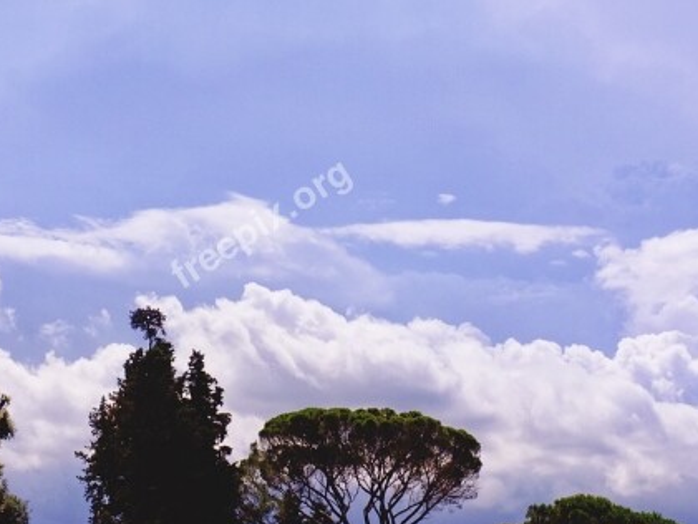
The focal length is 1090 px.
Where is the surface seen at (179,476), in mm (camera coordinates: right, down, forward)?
(-5507, 6993, 35298)

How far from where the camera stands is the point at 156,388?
119 ft

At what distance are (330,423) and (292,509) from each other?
4904 millimetres

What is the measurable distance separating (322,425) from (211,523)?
22227 mm

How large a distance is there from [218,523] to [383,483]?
2325 cm

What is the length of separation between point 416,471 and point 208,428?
939 inches

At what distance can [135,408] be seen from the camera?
3590 cm

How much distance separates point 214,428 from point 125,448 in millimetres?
3044

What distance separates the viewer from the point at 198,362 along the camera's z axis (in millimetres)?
37711

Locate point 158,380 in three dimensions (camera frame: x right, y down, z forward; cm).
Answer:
(-637, 396, 3625)

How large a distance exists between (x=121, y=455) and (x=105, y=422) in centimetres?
266

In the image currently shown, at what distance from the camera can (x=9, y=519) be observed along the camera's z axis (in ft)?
148

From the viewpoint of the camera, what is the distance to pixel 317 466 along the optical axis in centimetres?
5750

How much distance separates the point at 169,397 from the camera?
119 ft

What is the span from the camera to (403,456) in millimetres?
57685

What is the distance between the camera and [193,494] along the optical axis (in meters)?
35.3

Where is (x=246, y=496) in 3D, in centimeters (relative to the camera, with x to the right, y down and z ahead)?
(-533, 1216, 5630)

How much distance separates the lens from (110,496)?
36189mm
